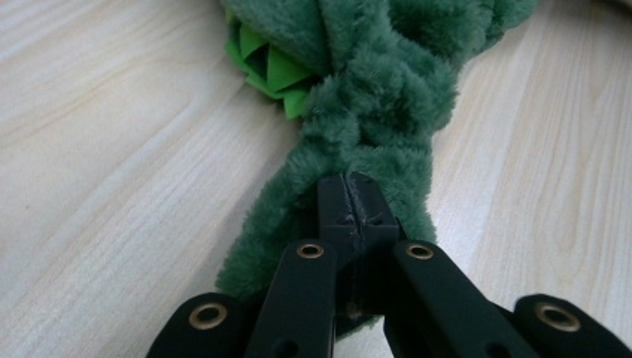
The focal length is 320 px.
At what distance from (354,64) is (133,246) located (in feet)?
0.284

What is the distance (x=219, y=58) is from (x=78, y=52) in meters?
0.052

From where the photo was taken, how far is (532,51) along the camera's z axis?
7.47 inches

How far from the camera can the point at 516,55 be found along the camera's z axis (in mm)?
185

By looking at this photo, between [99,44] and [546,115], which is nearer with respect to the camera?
[99,44]

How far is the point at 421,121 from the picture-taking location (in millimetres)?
98

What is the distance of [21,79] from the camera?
11.4 centimetres

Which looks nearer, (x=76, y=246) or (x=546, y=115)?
(x=76, y=246)

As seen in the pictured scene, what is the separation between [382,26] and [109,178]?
0.327 ft

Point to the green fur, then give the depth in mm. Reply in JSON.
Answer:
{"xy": [373, 126], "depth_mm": 99}

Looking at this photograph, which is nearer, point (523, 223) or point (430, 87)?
point (430, 87)

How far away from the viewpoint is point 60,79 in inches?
4.60

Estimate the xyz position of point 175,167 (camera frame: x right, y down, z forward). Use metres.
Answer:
(-0.049, -0.004, 0.112)

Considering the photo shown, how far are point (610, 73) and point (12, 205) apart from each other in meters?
0.298

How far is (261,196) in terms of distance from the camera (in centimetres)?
9.7

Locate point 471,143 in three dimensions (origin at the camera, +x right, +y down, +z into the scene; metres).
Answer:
(0.071, -0.016, 0.148)

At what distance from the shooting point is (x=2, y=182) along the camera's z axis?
0.323 ft

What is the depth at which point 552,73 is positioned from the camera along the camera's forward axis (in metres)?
0.184
